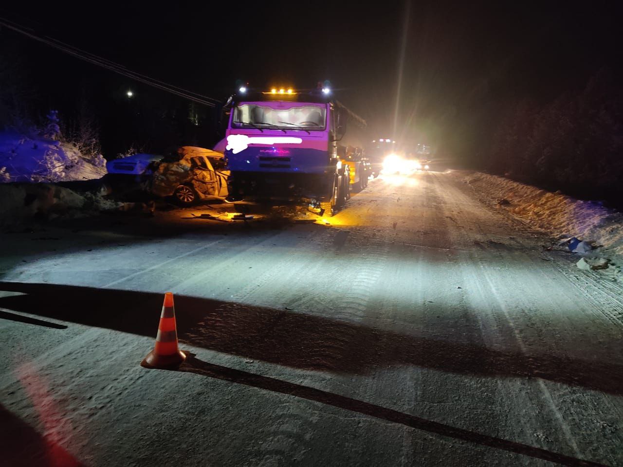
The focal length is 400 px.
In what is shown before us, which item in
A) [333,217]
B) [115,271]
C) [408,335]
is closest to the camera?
[408,335]

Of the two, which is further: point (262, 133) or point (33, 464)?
point (262, 133)

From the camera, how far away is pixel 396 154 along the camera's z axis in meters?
32.4

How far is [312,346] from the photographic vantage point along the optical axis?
163 inches

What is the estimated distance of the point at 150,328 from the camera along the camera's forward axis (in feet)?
14.6

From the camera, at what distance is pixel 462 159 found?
5816cm

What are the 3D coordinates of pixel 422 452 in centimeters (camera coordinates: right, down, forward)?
(75, 147, 271)

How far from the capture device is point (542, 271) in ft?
24.6

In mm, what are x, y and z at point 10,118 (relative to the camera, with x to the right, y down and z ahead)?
(-17568, -6718, 23609)

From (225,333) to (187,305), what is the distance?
1020mm

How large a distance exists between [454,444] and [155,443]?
80.3 inches

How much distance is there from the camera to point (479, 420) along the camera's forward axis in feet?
10.1

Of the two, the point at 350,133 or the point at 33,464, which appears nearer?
the point at 33,464

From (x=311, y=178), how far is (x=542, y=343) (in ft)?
25.9

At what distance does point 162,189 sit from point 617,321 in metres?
12.2

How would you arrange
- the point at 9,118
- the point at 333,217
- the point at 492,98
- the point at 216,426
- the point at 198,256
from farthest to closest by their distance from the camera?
the point at 492,98 → the point at 9,118 → the point at 333,217 → the point at 198,256 → the point at 216,426

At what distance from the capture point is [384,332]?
456 cm

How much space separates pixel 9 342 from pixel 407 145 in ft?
117

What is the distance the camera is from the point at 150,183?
13.3 m

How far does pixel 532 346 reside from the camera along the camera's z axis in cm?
439

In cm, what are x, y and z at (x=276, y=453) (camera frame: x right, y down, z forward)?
(-23, 145, 266)

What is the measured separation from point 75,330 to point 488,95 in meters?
55.7

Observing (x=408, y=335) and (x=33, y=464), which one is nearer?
(x=33, y=464)
